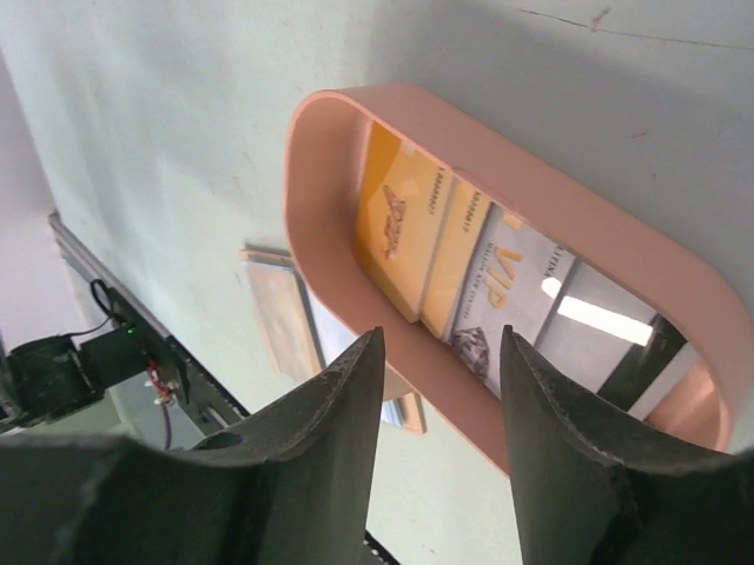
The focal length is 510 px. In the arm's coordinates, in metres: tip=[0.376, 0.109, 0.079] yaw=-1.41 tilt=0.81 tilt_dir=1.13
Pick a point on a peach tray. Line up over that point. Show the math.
Peach tray: pixel (652, 265)
Where the gripper would land: (530, 283)
Error right in the picture ≈ 0.043 m
Error up in the picture ≈ 0.023 m
Picture right, in the arm's axes = (cos(yaw), sin(yaw)) = (cos(-1.41), sin(-1.41)) = (0.160, -0.987)
Picture up, in the arm's axes = (-sin(yaw), cos(yaw)) = (0.987, 0.160)
Move = error right × picture right + error up × picture up = 0.043 × (0.160, -0.987) + 0.023 × (0.987, 0.160) = (0.030, -0.039) m
Goal = tip + move = (0.376, 0.109) + (0.030, -0.039) = (0.406, 0.070) m
Distance to move = √(0.030² + (-0.039)²) = 0.049 m
Lined up before moving (within 0.02 m)? 0.049 ≥ 0.02, so no
